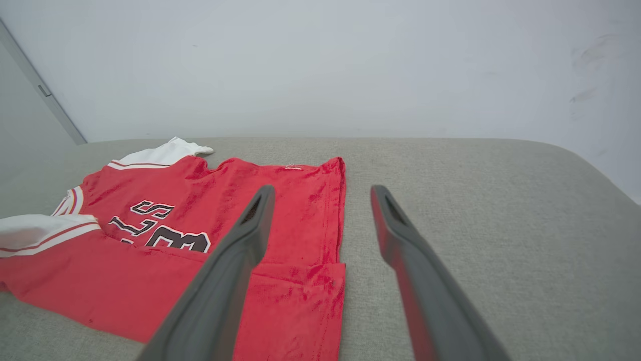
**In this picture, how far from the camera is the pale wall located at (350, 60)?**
53.0 cm

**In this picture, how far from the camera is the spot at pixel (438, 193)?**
31.1 cm

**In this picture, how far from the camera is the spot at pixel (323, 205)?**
30.4 cm

